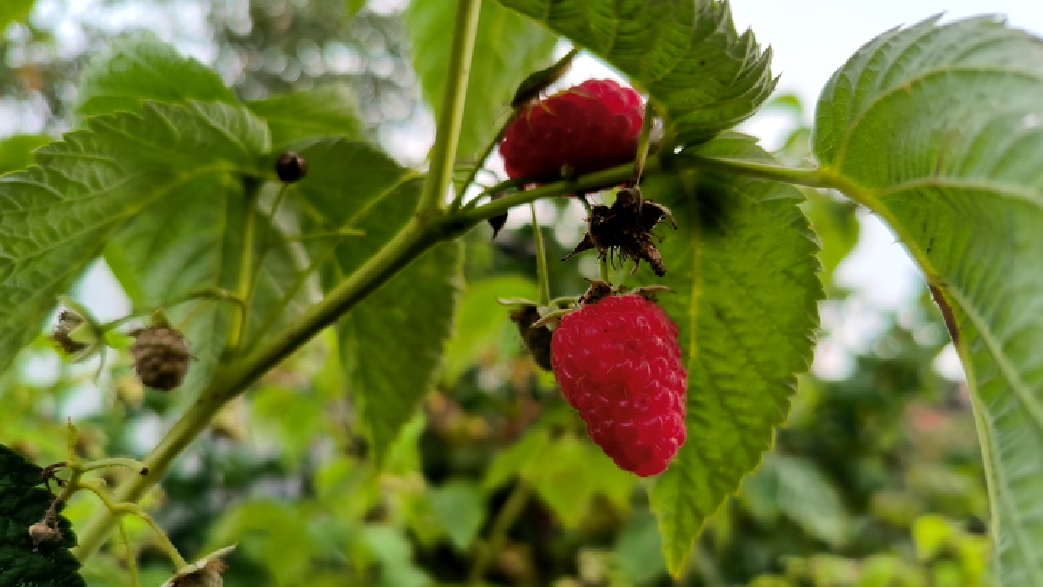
The camera is separated from the spot at pixel (690, 287) by 19.6 centimeters.
From where the picture was taken, the green serrated leaf @ (732, 331) is about 19.3 centimeters away.
The distance from the camera to the ripe red raspberry @ (625, 380) is 18.2 centimeters.
